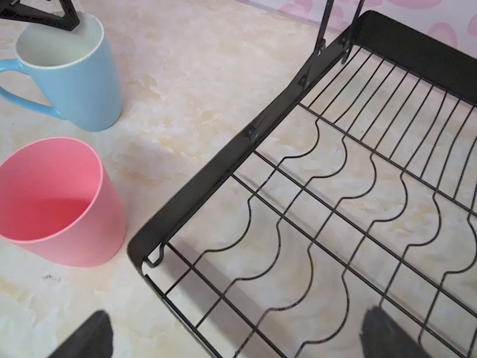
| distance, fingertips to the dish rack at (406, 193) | 276 mm |
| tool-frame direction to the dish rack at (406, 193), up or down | down |
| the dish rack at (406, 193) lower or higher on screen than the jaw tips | higher |
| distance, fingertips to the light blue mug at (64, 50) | 334 mm |
